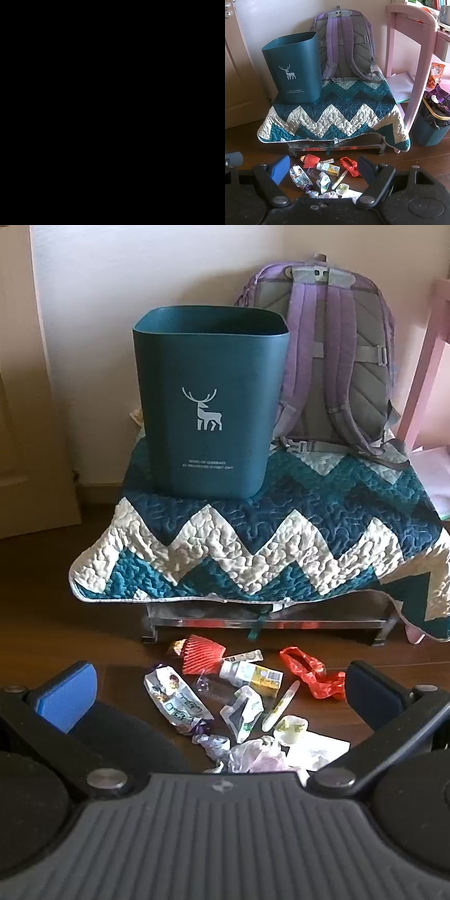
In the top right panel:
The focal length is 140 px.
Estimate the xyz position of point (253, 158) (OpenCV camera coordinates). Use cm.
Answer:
(-56.2, 30.4, 85.0)

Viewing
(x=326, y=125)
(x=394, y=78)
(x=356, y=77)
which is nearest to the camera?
(x=326, y=125)

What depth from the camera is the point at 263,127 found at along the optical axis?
0.618 m

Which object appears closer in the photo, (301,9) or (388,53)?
(301,9)

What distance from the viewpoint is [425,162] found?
2.463 ft

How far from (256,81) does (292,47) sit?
2.014 feet

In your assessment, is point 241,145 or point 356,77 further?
point 241,145

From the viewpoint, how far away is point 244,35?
0.758 meters

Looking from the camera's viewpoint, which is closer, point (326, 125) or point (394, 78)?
point (326, 125)

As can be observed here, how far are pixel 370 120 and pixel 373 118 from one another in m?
0.016

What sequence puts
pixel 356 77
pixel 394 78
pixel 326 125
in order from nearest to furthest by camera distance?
1. pixel 326 125
2. pixel 356 77
3. pixel 394 78

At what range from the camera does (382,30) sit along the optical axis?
794 mm

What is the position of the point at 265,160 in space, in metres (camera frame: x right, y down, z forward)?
(-0.464, 0.305, 0.839)

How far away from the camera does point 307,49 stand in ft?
1.574

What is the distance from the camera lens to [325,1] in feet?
2.228

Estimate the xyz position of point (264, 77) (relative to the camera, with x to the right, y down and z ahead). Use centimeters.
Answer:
(-53.5, -27.5, 99.0)

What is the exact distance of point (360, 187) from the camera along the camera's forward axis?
0.685 m

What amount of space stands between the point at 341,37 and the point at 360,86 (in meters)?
0.275

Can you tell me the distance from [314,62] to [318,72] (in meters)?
0.066

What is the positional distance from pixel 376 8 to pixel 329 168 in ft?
3.161

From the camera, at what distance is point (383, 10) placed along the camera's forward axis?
0.706m

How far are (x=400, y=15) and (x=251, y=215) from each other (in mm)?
867

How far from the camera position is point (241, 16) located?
666 millimetres
